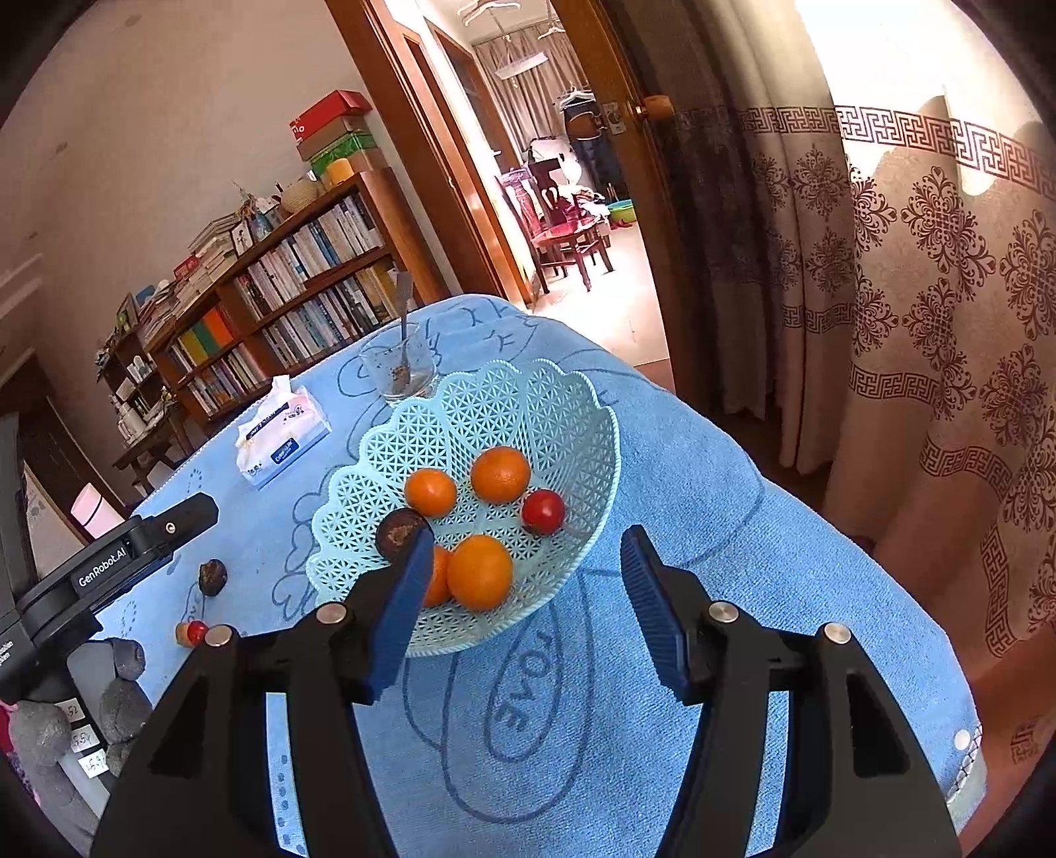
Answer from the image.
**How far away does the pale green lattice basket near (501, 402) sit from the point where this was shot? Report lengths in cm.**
About 30.6 cm.

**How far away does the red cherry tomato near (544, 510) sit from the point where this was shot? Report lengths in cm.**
About 23.1 cm.

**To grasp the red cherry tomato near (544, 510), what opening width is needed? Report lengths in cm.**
Close to 2.6 cm.

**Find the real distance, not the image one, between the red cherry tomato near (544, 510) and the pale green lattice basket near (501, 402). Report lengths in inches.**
Estimated: 4.1 in.

